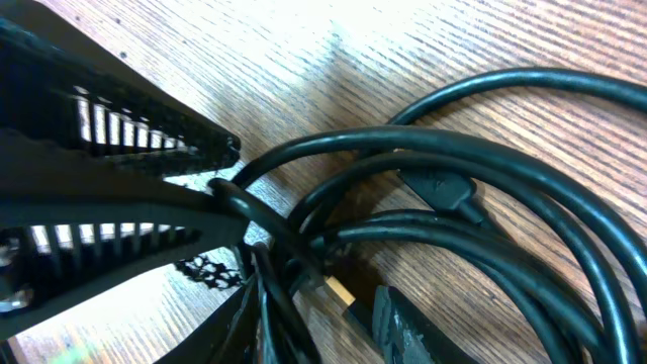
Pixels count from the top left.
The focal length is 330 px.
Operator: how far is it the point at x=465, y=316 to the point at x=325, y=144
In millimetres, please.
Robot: 74 mm
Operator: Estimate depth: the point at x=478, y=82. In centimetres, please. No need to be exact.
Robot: 10 cm
